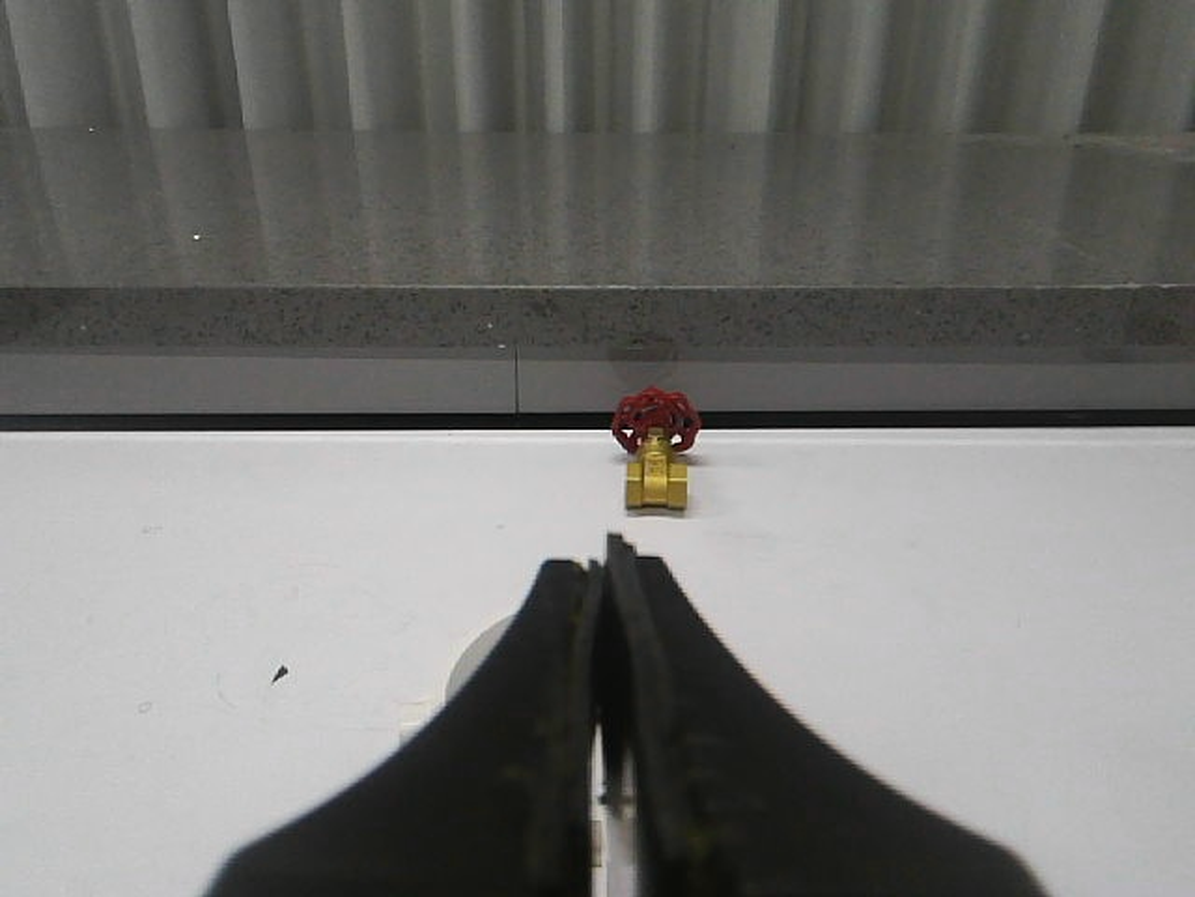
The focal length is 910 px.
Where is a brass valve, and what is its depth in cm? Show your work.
Position in the image: (658, 475)
Edge pixels: (628, 469), (686, 469)
Apparent span = 686 - 628 = 58 px
Actual span ≈ 3.2 cm
Distance = focal length · actual span / apparent span = 910 · 3.2 / 58 = 50.2 cm
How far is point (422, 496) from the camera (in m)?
0.518
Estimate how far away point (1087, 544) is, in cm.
46.9
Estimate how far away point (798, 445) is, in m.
0.571
